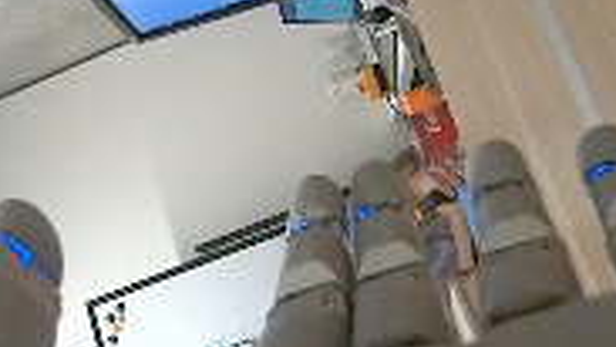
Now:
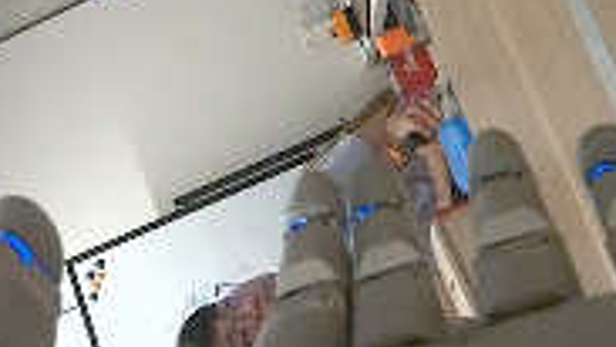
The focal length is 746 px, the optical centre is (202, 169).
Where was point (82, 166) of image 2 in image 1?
[107, 209]
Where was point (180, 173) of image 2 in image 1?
[203, 221]
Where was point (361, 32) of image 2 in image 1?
[388, 88]
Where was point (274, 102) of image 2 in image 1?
[300, 154]
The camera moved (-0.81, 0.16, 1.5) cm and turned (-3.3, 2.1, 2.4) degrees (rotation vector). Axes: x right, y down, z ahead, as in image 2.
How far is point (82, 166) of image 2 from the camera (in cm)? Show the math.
In image 1: (107, 209)
Lens distortion: small
Corrected for the turn = (107, 209) rotated by (3.3, -2.1, -2.4) degrees = (80, 171)
Parallax in y = 171 − 166 = 5 px, too small to triangulate
Estimated depth ≈ 252.5 cm
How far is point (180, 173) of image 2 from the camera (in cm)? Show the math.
In image 1: (203, 221)
Lens distortion: small
Corrected for the turn = (203, 221) rotated by (3.3, -2.1, -2.4) degrees = (177, 178)
Parallax in y = 178 − 173 = 5 px, too small to triangulate
Estimated depth ≈ 249.2 cm
